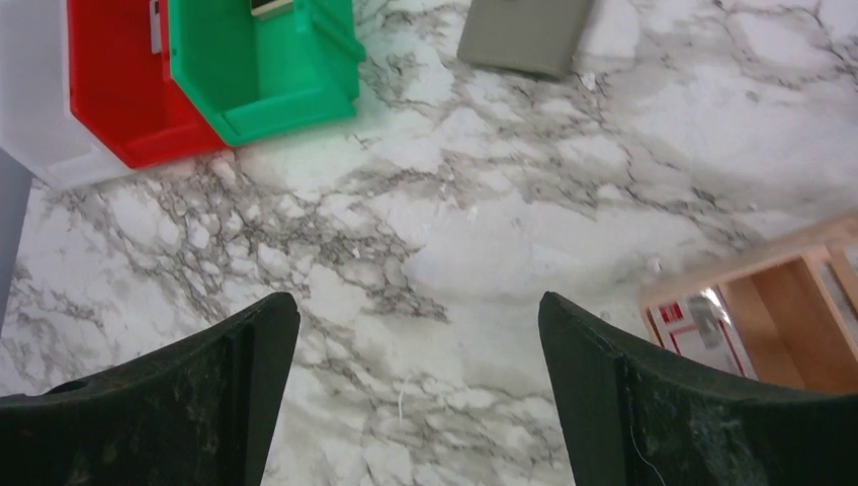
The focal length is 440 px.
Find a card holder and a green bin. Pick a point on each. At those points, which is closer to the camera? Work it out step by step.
Card holder: at (522, 32), depth ≈ 27.9 cm
Green bin: at (263, 71), depth ≈ 38.1 cm
Depths: 27.9 < 38.1
Answer: card holder
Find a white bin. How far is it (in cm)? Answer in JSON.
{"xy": [46, 139], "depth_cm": 43.7}
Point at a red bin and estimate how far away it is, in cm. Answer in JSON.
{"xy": [133, 106], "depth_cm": 40.1}
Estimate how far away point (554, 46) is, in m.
0.27
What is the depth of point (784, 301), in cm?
20.3
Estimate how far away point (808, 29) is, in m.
0.24
